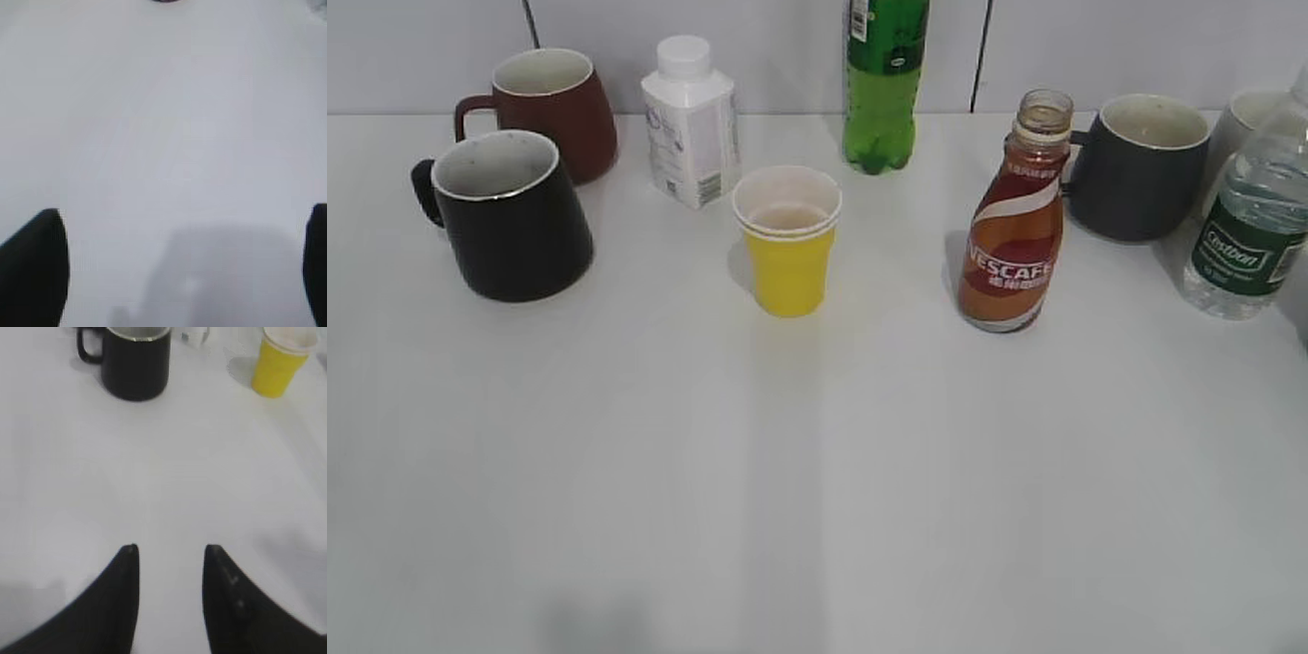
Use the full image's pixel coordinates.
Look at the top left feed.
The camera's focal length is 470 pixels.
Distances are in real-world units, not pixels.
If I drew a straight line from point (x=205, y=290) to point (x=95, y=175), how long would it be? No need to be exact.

0.12 meters

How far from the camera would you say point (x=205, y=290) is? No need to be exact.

0.31 meters

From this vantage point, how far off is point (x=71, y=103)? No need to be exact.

0.39 meters

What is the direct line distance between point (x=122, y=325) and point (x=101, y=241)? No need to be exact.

0.06 meters

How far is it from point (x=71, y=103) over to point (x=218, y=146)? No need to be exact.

0.13 meters

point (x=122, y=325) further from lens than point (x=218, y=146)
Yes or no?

No

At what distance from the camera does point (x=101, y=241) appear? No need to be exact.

0.33 meters

